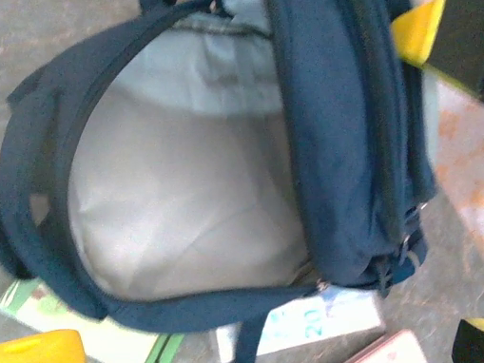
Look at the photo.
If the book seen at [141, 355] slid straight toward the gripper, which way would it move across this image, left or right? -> right
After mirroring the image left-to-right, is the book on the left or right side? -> right
